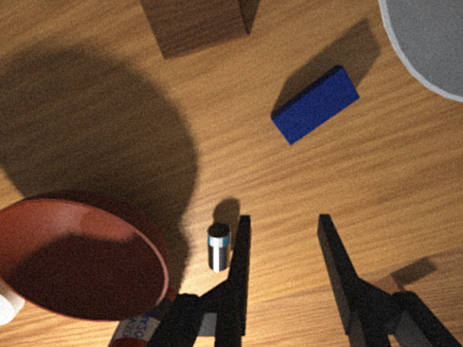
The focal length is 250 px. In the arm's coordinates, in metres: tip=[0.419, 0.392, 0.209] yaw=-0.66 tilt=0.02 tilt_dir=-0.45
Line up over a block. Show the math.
Block: pixel (315, 104)
Spot straight below the gripper: (271, 142)
Gap right in the picture: about 0.035 m
Gap up in the picture: about 0.038 m
Picture right, in the arm's axes = (cos(yaw), sin(yaw)) = (cos(-0.66), sin(-0.66)) = (0.790, -0.613)
Picture up, in the arm's axes = (-sin(yaw), cos(yaw)) = (0.613, 0.790)
Move = gap right * picture right + gap up * picture up = 0.035 * (0.790, -0.613) + 0.038 * (0.613, 0.790) = (0.051, 0.009) m
Target = tip + move = (0.419, 0.392) + (0.051, 0.009) = (0.470, 0.401) m
Distance to move = sqrt(0.051^2 + 0.009^2) = 0.052 m
Lined up to begin with (within 0.02 m)? 0.052 >= 0.02, so no
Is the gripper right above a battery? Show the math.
Battery: pixel (219, 246)
Spot straight below the gripper: (271, 142)
Gap right in the picture: about -0.057 m
Gap up in the picture: about -0.106 m
Picture right, in the arm's axes = (cos(yaw), sin(yaw)) = (cos(-0.66), sin(-0.66)) = (0.790, -0.613)
Picture up, in the arm's axes = (-sin(yaw), cos(yaw)) = (0.613, 0.790)
Move = gap right * picture right + gap up * picture up = -0.057 * (0.790, -0.613) + (-0.106) * (0.613, 0.790) = (-0.110, -0.049) m
Target = tip + move = (0.419, 0.392) + (-0.110, -0.049) = (0.309, 0.343) m
Distance to move = sqrt((-0.110)^2 + (-0.049)^2) = 0.120 m
Lined up (within 0.02 m)? 0.120 >= 0.02, so no
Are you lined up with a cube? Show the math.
Cube: pixel (187, 0)
Spot straight below the gripper: (271, 142)
Gap right in the picture: about -0.050 m
Gap up in the picture: about 0.105 m
Picture right, in the arm's axes = (cos(yaw), sin(yaw)) = (cos(-0.66), sin(-0.66)) = (0.790, -0.613)
Picture up, in the arm's axes = (-sin(yaw), cos(yaw)) = (0.613, 0.790)
Move = gap right * picture right + gap up * picture up = -0.050 * (0.790, -0.613) + 0.105 * (0.613, 0.790) = (0.025, 0.114) m
Target = tip + move = (0.419, 0.392) + (0.025, 0.114) = (0.444, 0.506) m
Distance to move = sqrt(0.025^2 + 0.114^2) = 0.117 m
Lined up (within 0.02 m)? 0.117 >= 0.02, so no
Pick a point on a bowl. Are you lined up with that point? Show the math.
Bowl: pixel (79, 255)
Spot straight below the gripper: (271, 142)
Gap right in the picture: about -0.220 m
Gap up in the picture: about -0.126 m
Picture right, in the arm's axes = (cos(yaw), sin(yaw)) = (cos(-0.66), sin(-0.66)) = (0.790, -0.613)
Picture up, in the arm's axes = (-sin(yaw), cos(yaw)) = (0.613, 0.790)
Move = gap right * picture right + gap up * picture up = -0.220 * (0.790, -0.613) + (-0.126) * (0.613, 0.790) = (-0.251, 0.035) m
Target = tip + move = (0.419, 0.392) + (-0.251, 0.035) = (0.168, 0.427) m
Distance to move = sqrt((-0.251)^2 + 0.035^2) = 0.253 m
Lined up (within 0.02 m)? 0.253 >= 0.02, so no
